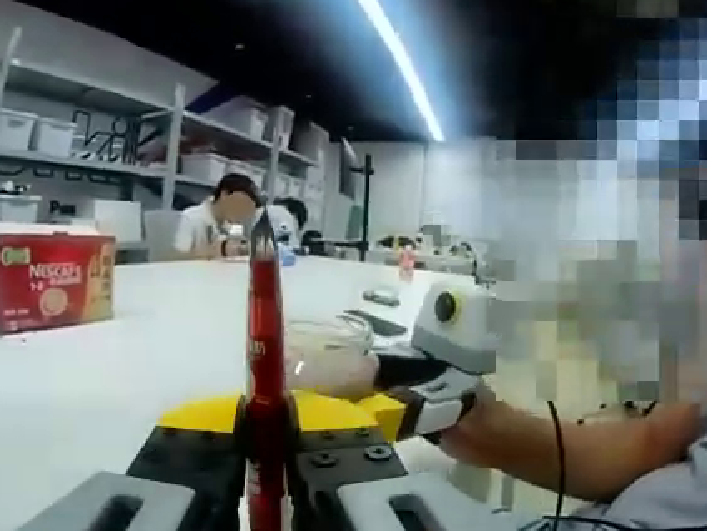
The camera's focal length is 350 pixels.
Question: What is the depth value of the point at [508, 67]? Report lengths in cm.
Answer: 292.6 cm

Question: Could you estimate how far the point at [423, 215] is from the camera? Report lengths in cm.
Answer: 517.1 cm

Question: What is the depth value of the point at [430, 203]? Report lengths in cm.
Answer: 513.1 cm

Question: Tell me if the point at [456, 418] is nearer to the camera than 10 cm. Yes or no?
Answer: No

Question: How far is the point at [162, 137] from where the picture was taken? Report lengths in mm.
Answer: 2738 mm

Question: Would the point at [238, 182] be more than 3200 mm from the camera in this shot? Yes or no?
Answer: No

